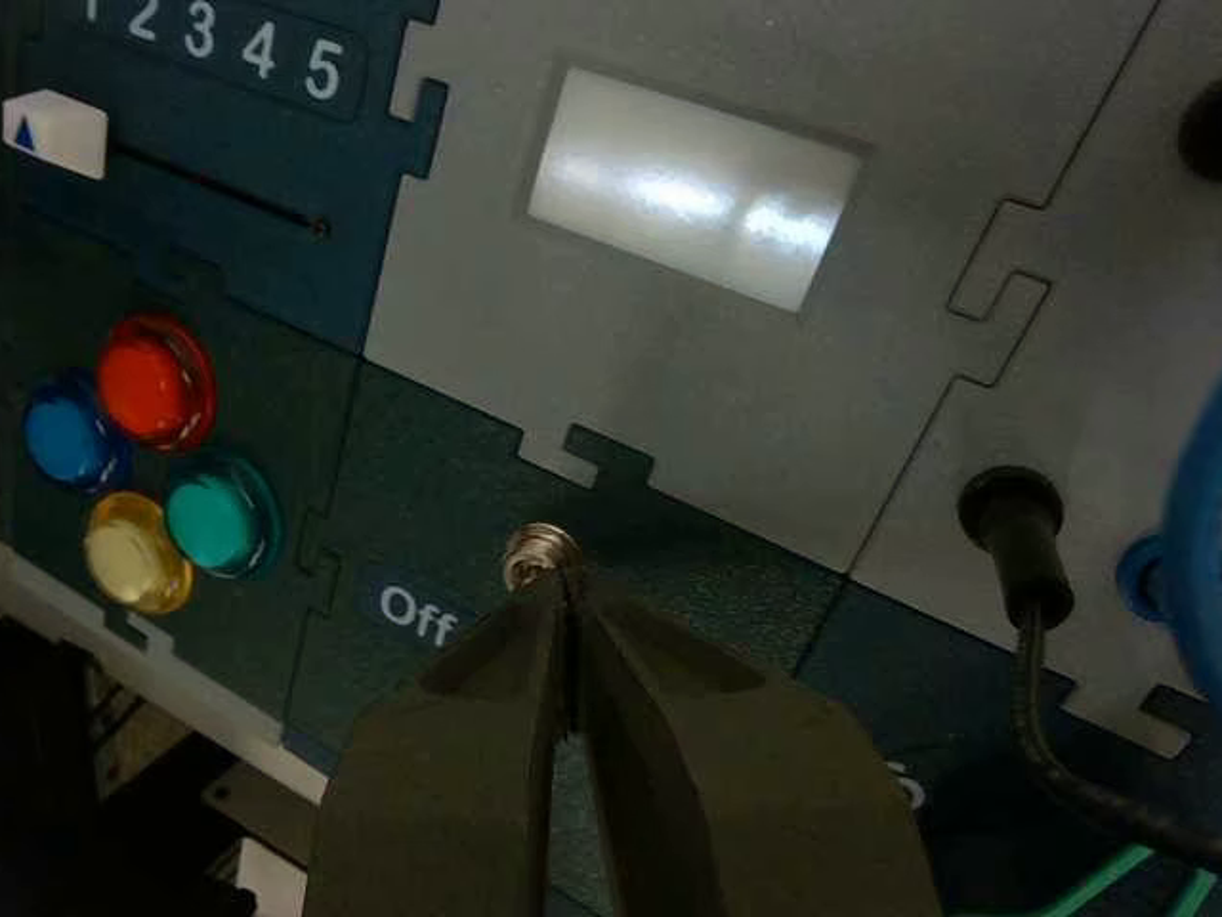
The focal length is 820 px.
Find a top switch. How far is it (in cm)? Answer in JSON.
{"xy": [52, 123], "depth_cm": 16.1}
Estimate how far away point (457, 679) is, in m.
0.093
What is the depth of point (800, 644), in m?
0.141
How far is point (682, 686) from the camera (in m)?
0.089
